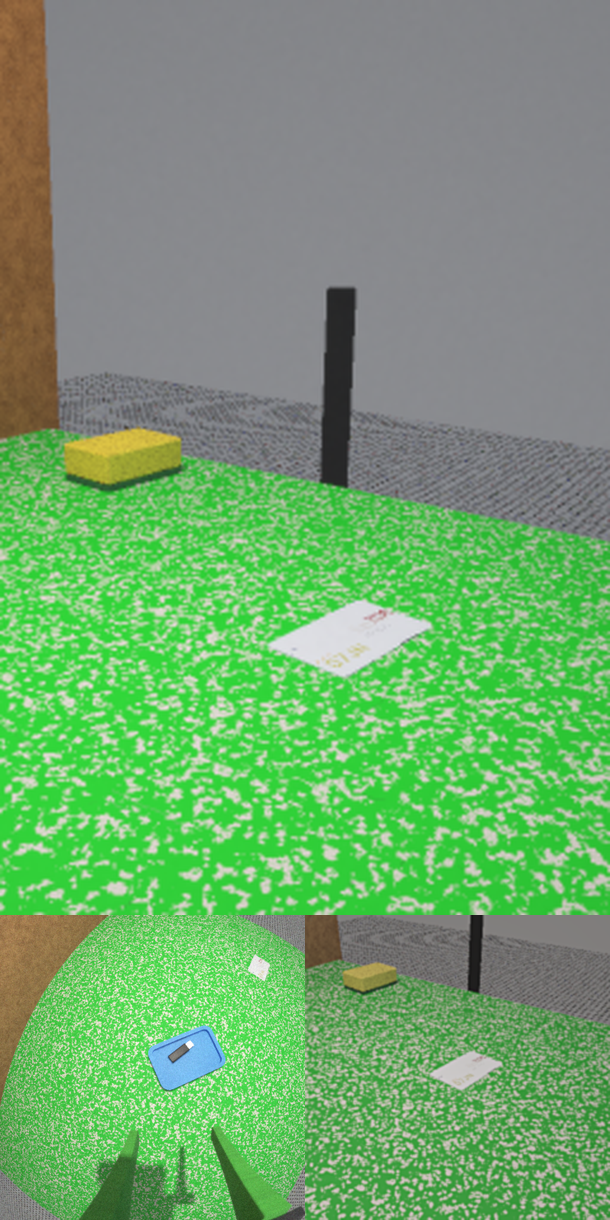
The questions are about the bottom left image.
Input: What's the range from the camera to point (108,1102)? Answer in a sentence.
Output: The camera is 31.5 cm from point (108,1102).
Input: Give me the range from the camera to the card at (259,968). Answer in a sentence.
Output: I'd estimate 33.3 cm.
Input: the depth at the USB stick at (181,1051)? Tell me briefly.
Output: Approximately 30.5 cm.
